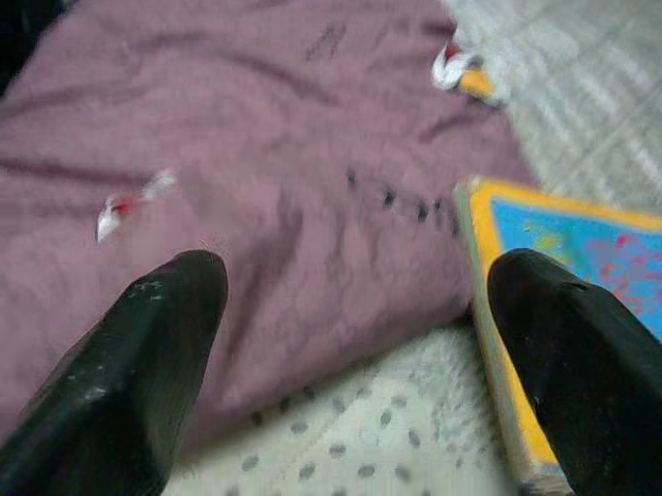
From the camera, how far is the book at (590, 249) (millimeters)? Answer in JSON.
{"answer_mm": 274}
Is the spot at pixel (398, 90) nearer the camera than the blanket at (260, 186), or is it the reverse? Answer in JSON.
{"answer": "blanket at (260, 186)"}
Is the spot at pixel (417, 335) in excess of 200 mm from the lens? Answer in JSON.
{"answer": true}
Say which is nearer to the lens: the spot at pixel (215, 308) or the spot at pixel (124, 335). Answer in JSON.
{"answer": "spot at pixel (124, 335)"}
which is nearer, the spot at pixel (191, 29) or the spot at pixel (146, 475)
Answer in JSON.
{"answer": "spot at pixel (146, 475)"}
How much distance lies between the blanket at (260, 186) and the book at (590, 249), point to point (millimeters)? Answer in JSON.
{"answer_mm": 218}
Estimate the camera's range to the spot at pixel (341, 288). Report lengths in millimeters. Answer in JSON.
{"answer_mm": 190}
